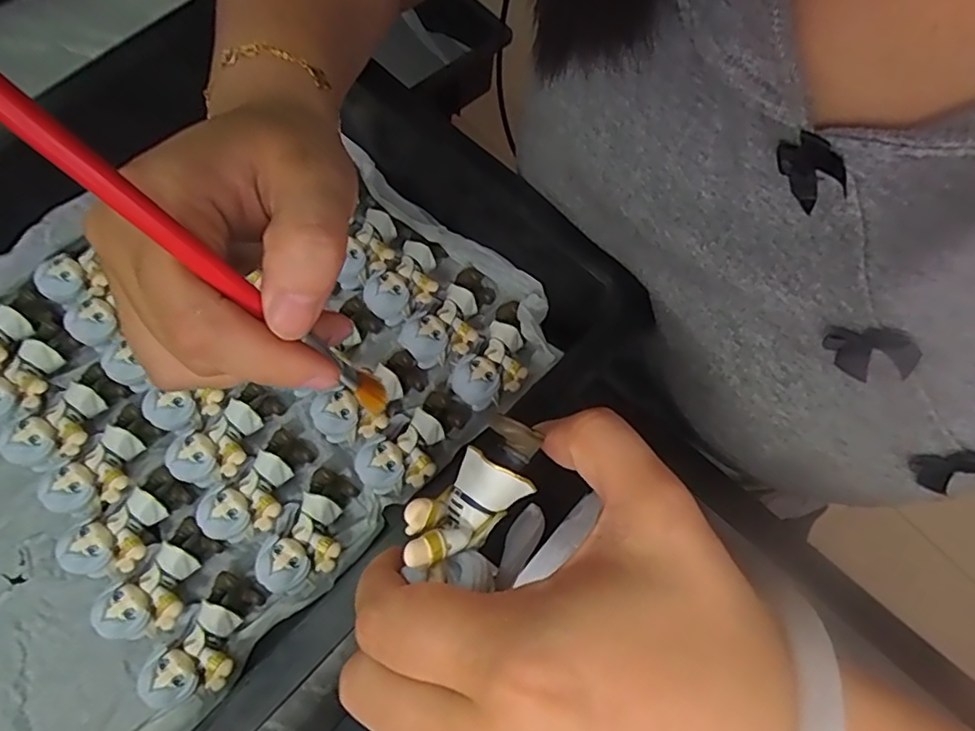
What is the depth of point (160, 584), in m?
0.280
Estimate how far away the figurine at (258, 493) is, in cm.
30.7
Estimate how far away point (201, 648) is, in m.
0.273
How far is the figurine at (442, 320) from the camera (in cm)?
34.2
